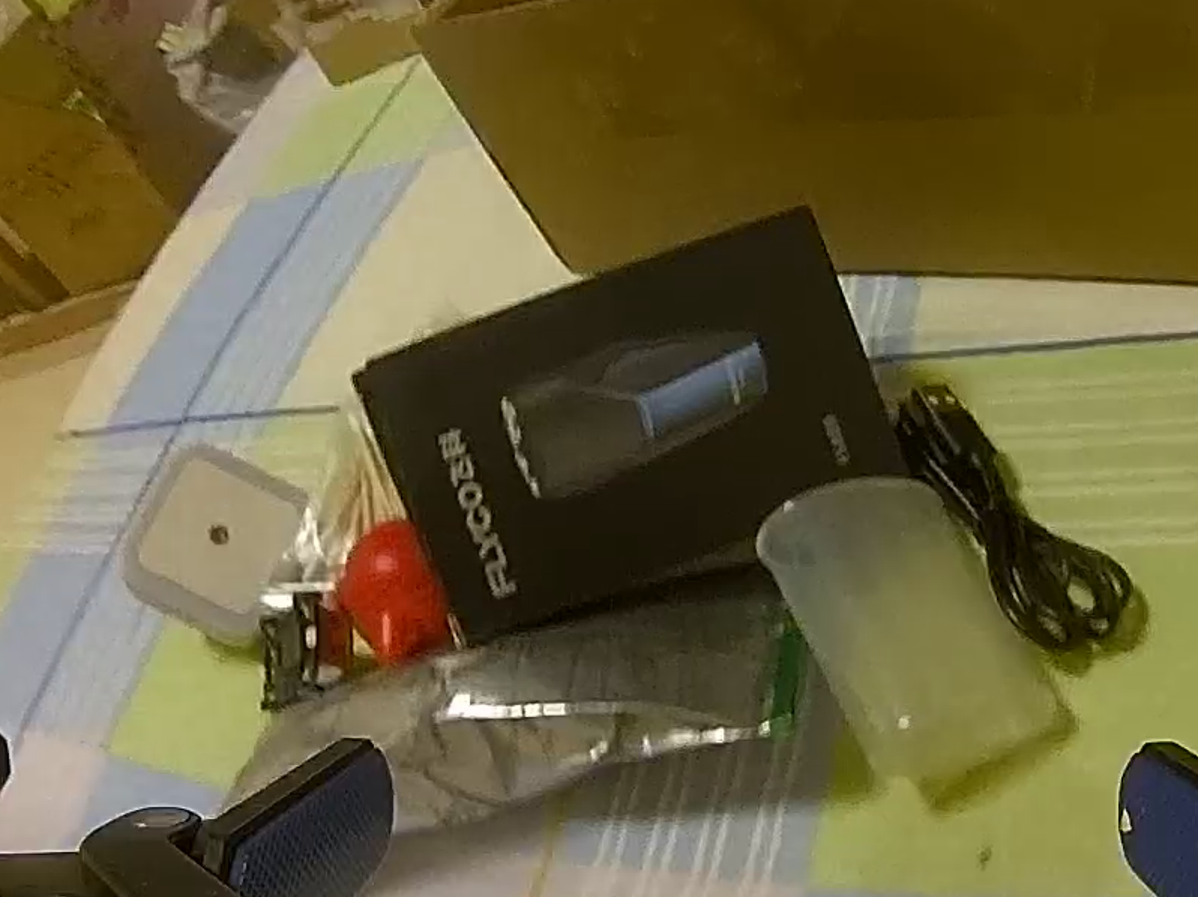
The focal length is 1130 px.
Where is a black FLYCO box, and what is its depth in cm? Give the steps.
Location: (604, 437)
Opposite edges: (411, 513), (862, 348)
Span in pixels = sqrt((862 - 411)^2 + (513 - 348)^2) = 480 px
Actual span ≈ 12.4 cm
Distance from the camera = focal length * actual span / span in pixels = 1130 * 12.4 / 480 = 29.2 cm
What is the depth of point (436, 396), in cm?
27.9
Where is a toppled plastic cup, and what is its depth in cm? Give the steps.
Location: (937, 687)
Opposite edges: (833, 483), (982, 764)
Span in pixels = sqrt((982 - 833)^2 + (764 - 483)^2) = 318 px
Actual span ≈ 8.0 cm
Distance from the camera = focal length * actual span / span in pixels = 1130 * 8.0 / 318 = 28.4 cm
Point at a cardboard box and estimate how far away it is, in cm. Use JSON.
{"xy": [1179, 36], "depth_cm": 25.7}
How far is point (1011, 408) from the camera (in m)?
0.332
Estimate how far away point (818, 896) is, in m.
0.261
